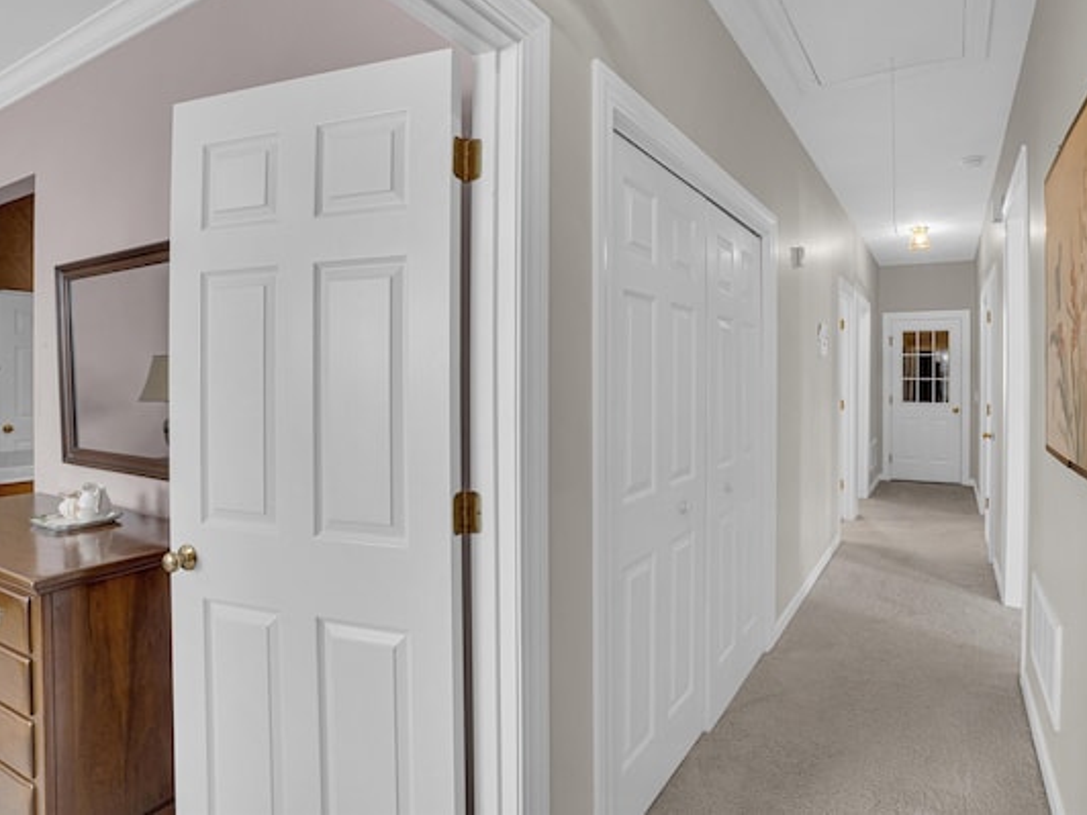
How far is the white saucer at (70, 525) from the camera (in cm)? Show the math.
Opposite edges: (31, 525), (119, 521)
Real span ≈ 27.6 cm
Apparent span = √((119 - 31)² + (525 - 521)²) = 88 px
Focal length ≈ 700 px
Depth = focal length · real span / apparent span = 700 · 27.6 / 88 = 219.5 cm
